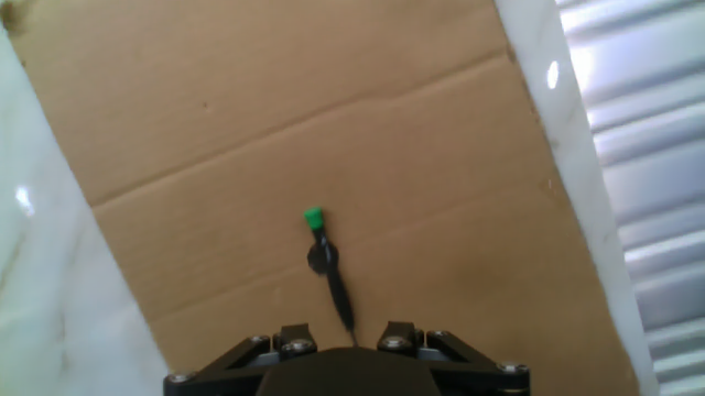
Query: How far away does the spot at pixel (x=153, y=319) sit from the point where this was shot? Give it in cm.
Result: About 34.4 centimeters.
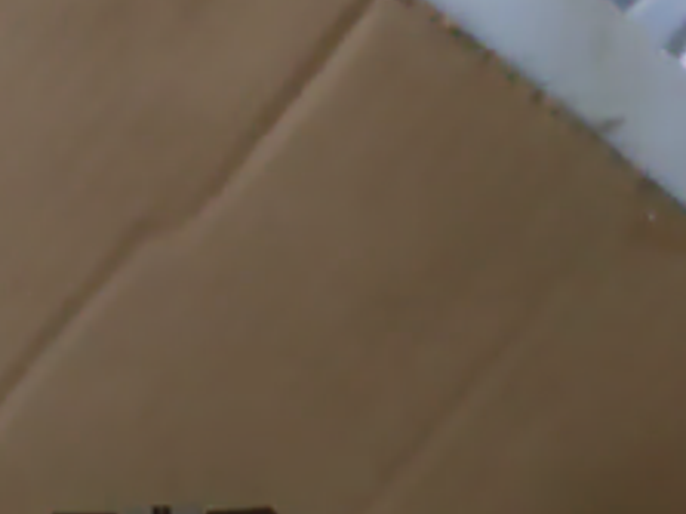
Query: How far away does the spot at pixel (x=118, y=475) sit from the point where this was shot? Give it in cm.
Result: About 34.9 centimeters.
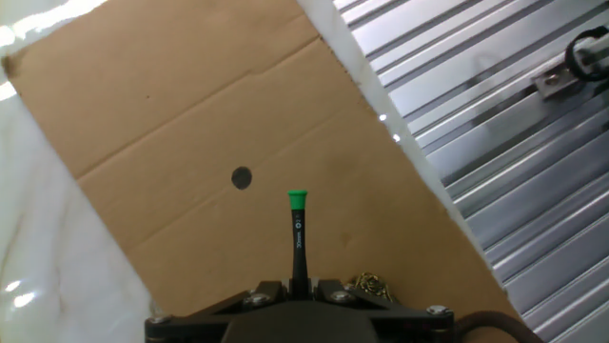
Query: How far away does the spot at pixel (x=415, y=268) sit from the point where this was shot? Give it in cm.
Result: About 44.4 centimeters.
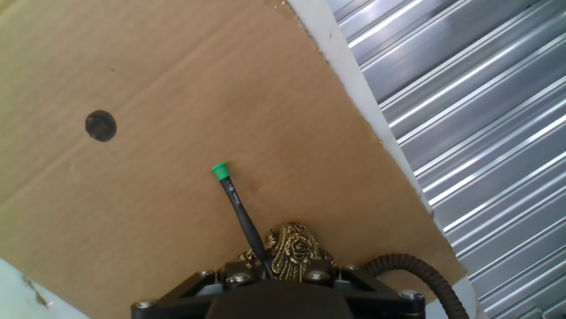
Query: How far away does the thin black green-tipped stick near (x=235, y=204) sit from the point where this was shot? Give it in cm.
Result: About 31.5 centimeters.
